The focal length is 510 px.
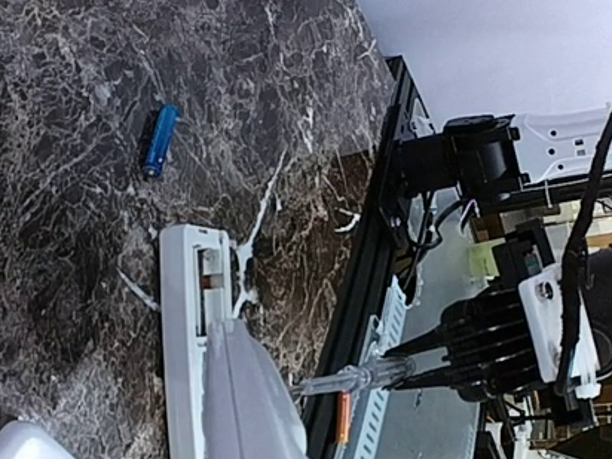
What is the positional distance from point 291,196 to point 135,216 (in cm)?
15.4

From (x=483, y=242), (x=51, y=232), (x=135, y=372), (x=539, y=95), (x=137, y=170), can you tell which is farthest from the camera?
(x=483, y=242)

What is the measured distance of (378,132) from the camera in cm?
55.9

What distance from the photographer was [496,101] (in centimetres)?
71.3

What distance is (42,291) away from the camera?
19.2 cm

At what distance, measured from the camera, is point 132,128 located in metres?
0.251

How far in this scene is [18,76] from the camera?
19.3cm

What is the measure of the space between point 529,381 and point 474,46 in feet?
1.878

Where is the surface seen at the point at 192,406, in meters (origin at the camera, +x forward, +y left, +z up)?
(0.229, 0.054, -0.084)

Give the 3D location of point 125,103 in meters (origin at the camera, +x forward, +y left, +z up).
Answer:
(0.248, 0.093, 0.066)

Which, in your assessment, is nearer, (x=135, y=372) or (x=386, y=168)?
(x=135, y=372)

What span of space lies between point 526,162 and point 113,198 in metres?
0.395

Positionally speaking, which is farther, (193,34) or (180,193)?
(193,34)

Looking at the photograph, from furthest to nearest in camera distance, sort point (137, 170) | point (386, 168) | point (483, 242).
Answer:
point (483, 242) → point (386, 168) → point (137, 170)

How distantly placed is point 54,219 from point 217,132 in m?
0.135

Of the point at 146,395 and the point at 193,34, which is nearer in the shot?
the point at 146,395

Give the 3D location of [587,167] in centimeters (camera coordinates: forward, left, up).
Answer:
(44.2, -27.3, 6.2)

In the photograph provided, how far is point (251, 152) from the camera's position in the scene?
34.1cm

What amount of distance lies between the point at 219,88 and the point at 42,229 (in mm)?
164

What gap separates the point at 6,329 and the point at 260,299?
0.174 meters

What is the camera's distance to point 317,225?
40.3cm

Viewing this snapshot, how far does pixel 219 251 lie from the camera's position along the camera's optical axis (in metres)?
0.267

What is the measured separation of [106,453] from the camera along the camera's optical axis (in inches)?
7.98
